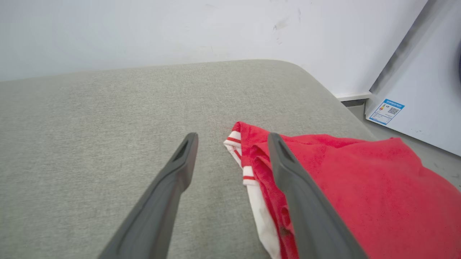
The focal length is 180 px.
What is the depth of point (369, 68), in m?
0.685
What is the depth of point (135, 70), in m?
0.331
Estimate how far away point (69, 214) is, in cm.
13.8
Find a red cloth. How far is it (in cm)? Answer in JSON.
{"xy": [396, 202], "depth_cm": 13.5}
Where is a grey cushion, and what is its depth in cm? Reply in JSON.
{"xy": [96, 125], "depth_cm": 20.8}
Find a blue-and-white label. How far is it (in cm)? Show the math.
Location: (389, 108)
Edges: (377, 121), (395, 102)
Apparent span = √((395 − 377)² + (121 − 102)²) = 26 px
Physical span ≈ 10.3 cm
Depth = focal length × physical span / apparent span = 180 × 10.3 / 26 = 71.3 cm
